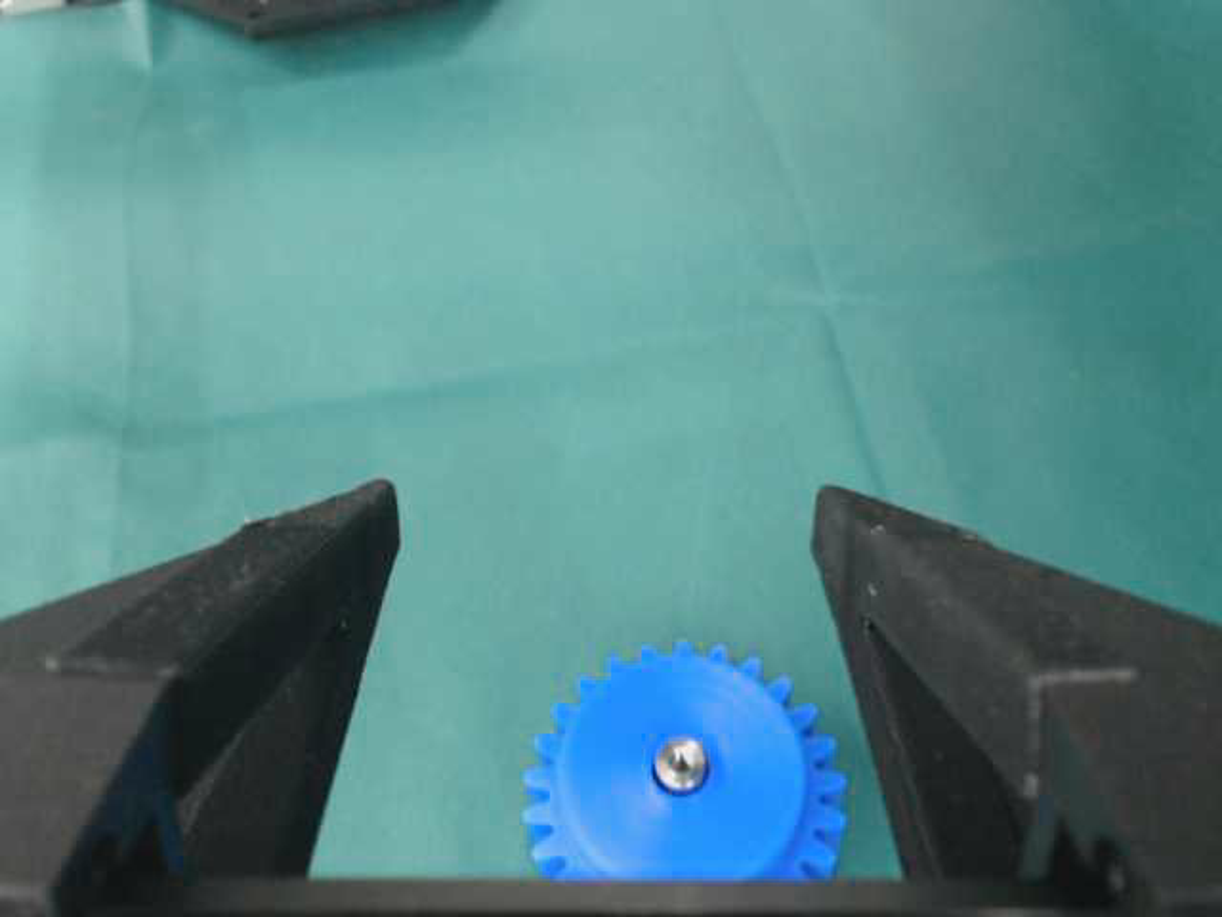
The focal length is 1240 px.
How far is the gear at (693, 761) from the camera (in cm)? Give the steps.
Real size ≈ 7.1 cm
Edge pixels: (541, 761), (829, 761)
Apparent size = 829 - 541 = 288 px
Distance = focal length × real size / apparent size = 1240 × 7.1 / 288 = 30.6 cm
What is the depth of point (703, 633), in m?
0.360
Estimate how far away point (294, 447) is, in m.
0.408
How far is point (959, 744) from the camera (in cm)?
12.6
